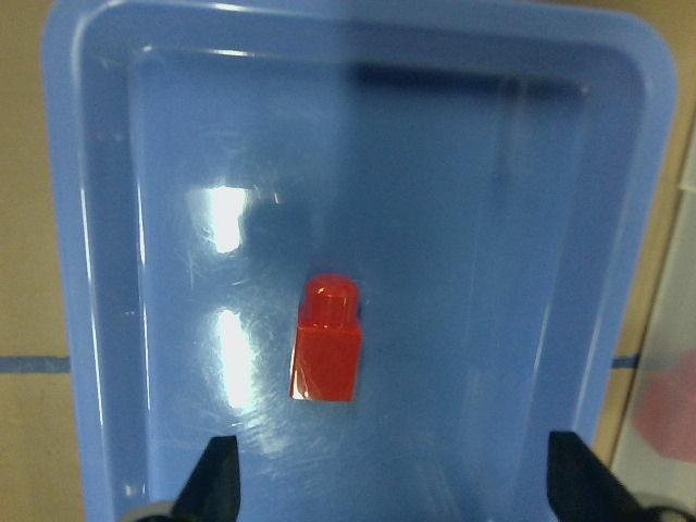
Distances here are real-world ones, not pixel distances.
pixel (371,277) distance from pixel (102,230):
13.0 cm
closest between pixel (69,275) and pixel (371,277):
pixel (69,275)
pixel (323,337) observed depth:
23.4 cm
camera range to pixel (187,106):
23.3 cm
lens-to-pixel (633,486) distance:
29.9 cm
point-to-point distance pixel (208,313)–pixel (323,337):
6.8 cm
